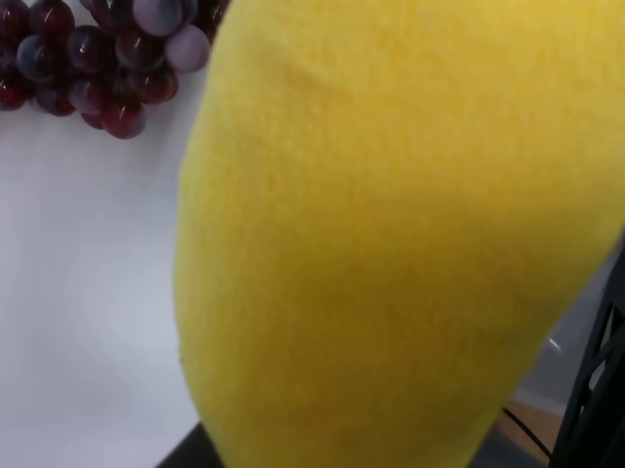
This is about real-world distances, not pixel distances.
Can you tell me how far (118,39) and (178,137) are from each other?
0.236 ft

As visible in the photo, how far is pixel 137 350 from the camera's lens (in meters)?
0.33

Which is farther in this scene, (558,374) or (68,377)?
(558,374)

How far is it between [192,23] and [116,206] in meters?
0.11

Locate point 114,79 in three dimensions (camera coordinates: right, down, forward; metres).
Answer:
(-0.084, -0.065, 0.251)

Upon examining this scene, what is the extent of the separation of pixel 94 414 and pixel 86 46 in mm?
204

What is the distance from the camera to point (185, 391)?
0.34m

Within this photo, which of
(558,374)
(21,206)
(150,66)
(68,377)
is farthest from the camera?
(558,374)

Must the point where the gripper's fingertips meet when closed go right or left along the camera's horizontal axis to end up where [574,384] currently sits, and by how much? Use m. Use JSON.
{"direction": "right", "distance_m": 0.189}

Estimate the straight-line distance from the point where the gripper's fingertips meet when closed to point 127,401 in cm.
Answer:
25.2

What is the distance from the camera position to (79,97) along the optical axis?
25.1 cm

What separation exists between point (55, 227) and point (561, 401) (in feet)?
1.21

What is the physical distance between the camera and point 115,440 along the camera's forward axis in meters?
0.34

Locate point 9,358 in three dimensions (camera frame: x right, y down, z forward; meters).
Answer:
(-0.164, 0.066, 0.322)

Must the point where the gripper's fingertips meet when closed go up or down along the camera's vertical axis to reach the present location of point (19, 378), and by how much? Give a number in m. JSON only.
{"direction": "down", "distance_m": 0.050}

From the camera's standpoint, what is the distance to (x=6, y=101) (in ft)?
0.86

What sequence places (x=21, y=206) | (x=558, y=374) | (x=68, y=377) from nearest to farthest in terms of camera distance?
(x=21, y=206) → (x=68, y=377) → (x=558, y=374)

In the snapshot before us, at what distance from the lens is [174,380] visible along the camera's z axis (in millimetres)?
337

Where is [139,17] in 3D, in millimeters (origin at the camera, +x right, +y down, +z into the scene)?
(-66, -82, 225)

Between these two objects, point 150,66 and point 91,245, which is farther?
point 91,245

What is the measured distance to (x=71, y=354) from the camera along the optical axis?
12.82 inches

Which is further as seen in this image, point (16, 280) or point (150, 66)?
point (16, 280)

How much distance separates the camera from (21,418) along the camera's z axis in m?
0.33

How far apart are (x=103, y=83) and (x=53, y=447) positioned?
0.21 meters

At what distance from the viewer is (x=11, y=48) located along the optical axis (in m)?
0.26

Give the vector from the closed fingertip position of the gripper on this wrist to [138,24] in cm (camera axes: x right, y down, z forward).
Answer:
(-7.2, -10.9, 11.0)

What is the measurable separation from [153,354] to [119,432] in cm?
5.2
